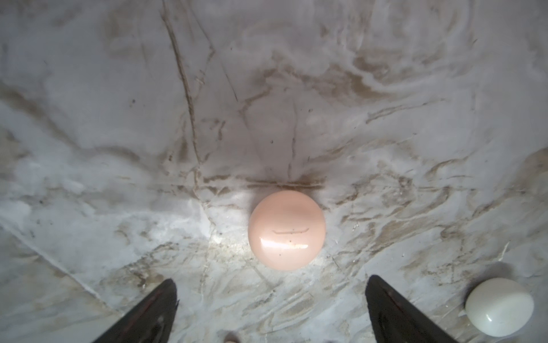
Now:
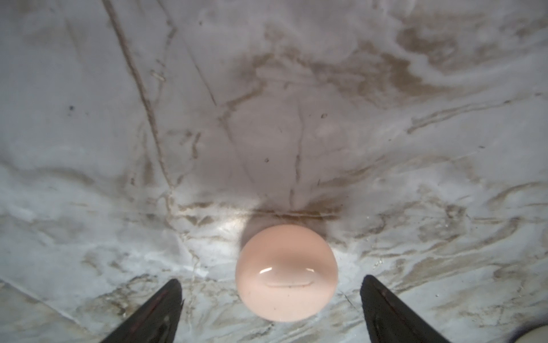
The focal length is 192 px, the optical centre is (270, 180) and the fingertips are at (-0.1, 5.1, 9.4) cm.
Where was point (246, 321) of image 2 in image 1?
[251, 288]
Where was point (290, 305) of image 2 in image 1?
[291, 251]
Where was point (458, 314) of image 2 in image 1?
[421, 273]
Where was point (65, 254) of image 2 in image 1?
[102, 224]
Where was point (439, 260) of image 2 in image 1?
[400, 223]
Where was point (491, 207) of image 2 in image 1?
[429, 178]
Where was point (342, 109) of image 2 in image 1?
[322, 106]
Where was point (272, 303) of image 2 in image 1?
[278, 251]
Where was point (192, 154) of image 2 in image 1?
[218, 137]
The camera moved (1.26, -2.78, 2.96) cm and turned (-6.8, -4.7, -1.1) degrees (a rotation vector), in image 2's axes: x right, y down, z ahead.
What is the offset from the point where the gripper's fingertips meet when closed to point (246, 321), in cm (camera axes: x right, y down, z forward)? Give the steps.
Same point in image 1: (251, 288)
Lens distortion: small
Without the rotation = (251, 288) rotated by (6.8, 4.7, 1.1) degrees = (266, 259)
Disparity in y = 259 - 321 = -62 px
Pixels from centre = 259 - 180 = 79 px
Depth = (focal length × move down - pixels from centre × move ahead) / disparity = (192 × (-2.78) - 79 × 2.96) / (-62) = (-533.76 - 233.84) / (-62) = -767.6 / (-62) = 12.4 cm
Right of the camera ≈ -1.5 cm
Down from the camera ≈ 8.5 cm
Offset = (right, down, depth) - fingertips = (-1.5, 8.5, 12.4) - (-0.1, 5.1, 9.4) = (-1.4, 3.4, 3.0) cm
Between the fingers? no
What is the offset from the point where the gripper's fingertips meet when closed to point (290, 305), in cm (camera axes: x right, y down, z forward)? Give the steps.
Same point in image 1: (291, 251)
Lens distortion: small
Without the rotation = (291, 251) rotated by (6.8, 4.7, 1.1) degrees = (305, 227)
Disparity in y = 227 - 305 = -78 px
Pixels from centre = 227 - 180 = 47 px
Depth = (focal length × move down - pixels from centre × move ahead) / disparity = (192 × (-2.78) - 47 × 2.96) / (-78) = (-533.76 - 139.12) / (-78) = -672.88 / (-78) = 8.6 cm
Right of the camera ≈ 0.9 cm
Down from the camera ≈ 5.2 cm
Offset = (right, down, depth) - fingertips = (0.9, 5.2, 8.6) - (-0.1, 5.1, 9.4) = (1.0, 0.1, -0.8) cm
Between the fingers? yes
